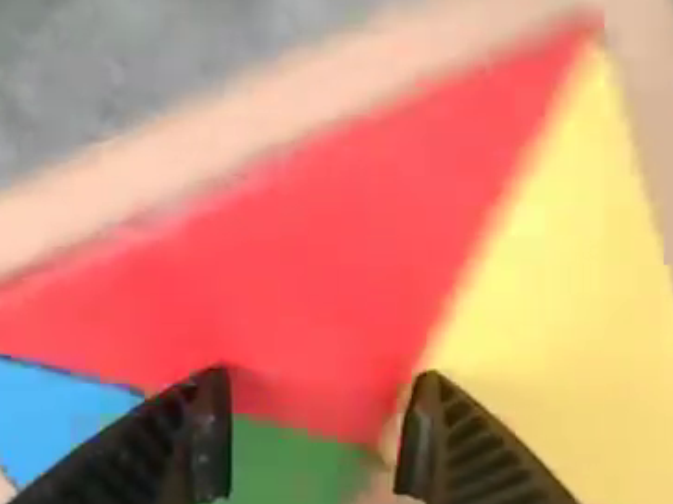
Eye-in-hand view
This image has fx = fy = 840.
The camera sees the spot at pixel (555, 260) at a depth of 138 millimeters.
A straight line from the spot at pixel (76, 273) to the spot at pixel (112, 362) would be 16 millimeters long.
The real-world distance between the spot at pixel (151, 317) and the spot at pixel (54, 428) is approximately 26 millimeters.
